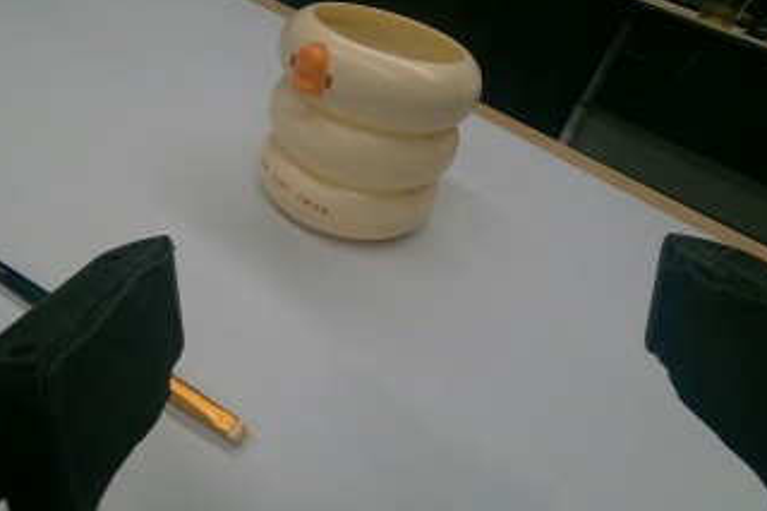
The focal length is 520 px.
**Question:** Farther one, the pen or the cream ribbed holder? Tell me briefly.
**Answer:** That's the cream ribbed holder.

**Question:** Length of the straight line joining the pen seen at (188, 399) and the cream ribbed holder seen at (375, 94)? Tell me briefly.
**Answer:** I get 14.0 centimeters.

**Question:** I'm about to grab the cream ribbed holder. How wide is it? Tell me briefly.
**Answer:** Looks like 9.6 centimeters.

